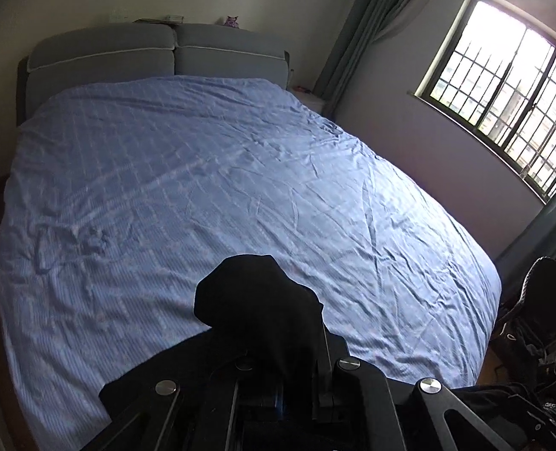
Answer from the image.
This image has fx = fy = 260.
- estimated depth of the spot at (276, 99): 145 centimeters
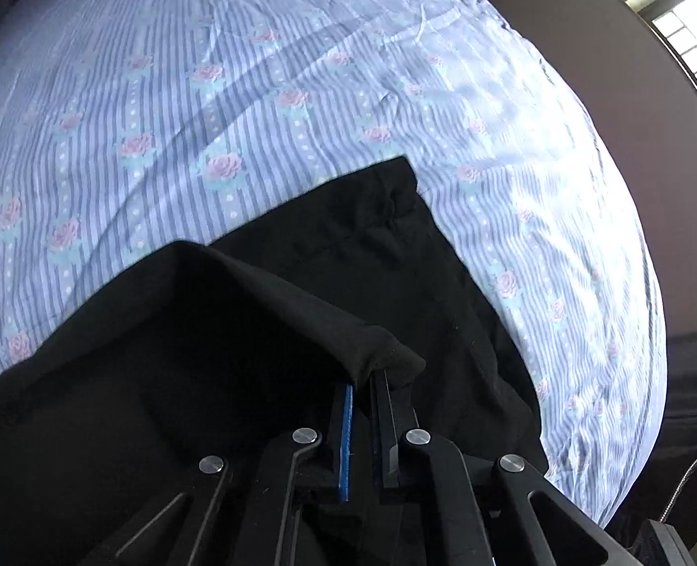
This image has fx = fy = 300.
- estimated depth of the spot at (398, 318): 16 centimeters
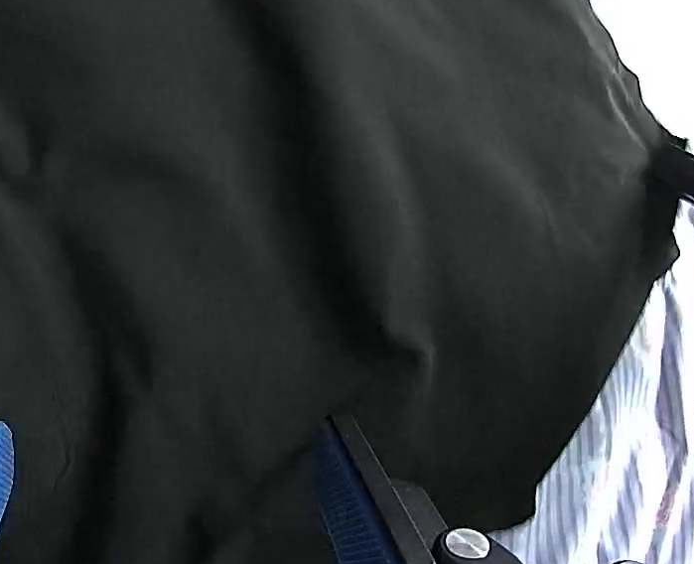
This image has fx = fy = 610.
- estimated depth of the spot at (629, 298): 25 centimeters
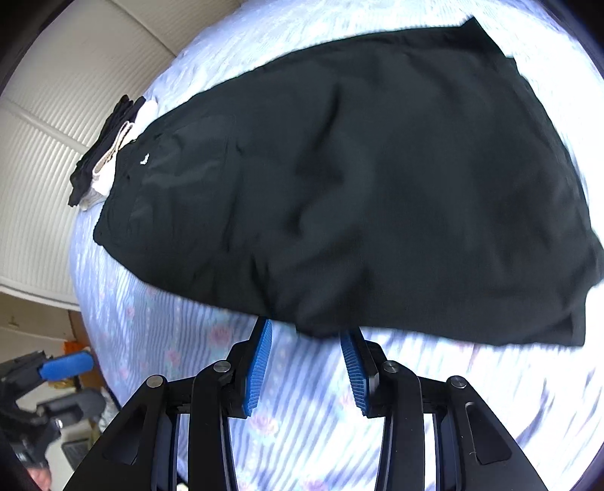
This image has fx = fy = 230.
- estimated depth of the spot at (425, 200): 11 centimeters
